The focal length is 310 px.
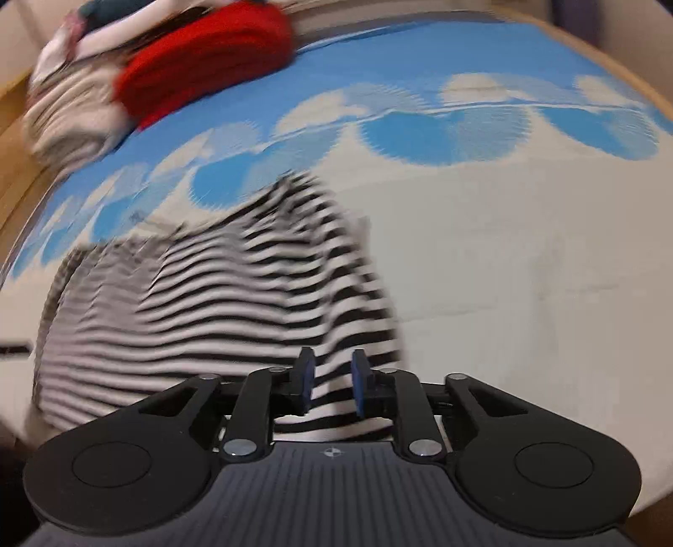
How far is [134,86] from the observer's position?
688 mm

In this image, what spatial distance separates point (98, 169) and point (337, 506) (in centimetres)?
115.7

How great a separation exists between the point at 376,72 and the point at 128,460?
0.72 metres

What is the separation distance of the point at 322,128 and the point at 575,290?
1.388 feet

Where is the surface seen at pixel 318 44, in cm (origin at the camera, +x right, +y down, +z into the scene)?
(-5.1, -76.7, 80.4)

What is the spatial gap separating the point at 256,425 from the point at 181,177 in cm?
58.3

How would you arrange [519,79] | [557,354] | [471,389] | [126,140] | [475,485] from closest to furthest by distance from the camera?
[475,485]
[471,389]
[557,354]
[519,79]
[126,140]

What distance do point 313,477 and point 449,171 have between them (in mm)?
356

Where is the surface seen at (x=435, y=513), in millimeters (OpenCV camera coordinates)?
(16, 37, 39)

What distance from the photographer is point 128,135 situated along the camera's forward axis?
34.04 inches

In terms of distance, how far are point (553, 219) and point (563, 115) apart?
258 mm

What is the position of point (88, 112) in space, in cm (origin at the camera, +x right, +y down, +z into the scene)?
(-87.2, -60.0, 73.4)

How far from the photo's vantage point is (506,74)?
17.72 inches

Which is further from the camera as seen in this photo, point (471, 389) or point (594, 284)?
point (594, 284)

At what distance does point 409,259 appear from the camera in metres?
0.28

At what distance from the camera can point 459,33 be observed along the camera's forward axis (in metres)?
0.64

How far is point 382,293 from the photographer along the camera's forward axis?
270 mm

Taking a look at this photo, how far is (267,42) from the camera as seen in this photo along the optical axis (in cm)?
67.6

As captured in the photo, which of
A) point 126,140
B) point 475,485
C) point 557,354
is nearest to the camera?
point 475,485

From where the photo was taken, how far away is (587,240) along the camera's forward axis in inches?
9.33

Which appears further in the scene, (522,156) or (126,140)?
(126,140)

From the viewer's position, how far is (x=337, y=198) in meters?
0.35

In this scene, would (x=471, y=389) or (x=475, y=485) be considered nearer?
(x=475, y=485)
